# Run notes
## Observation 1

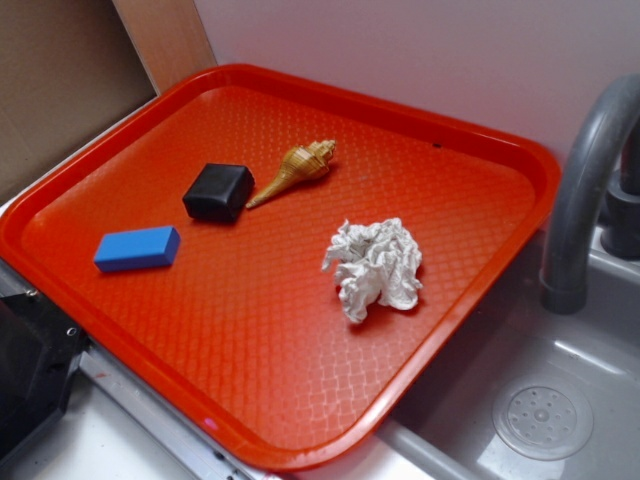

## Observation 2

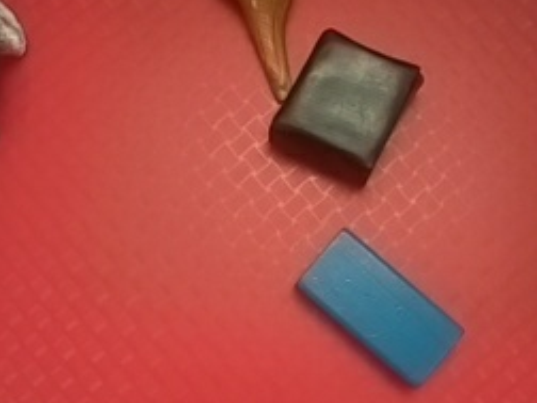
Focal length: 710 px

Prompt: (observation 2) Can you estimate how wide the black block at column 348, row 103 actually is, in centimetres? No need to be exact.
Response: 4 cm

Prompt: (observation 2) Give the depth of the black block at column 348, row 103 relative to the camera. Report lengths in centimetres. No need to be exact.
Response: 28 cm

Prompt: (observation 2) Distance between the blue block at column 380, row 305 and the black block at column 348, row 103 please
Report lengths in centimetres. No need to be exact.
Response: 8 cm

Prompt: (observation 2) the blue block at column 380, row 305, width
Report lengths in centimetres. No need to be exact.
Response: 3 cm

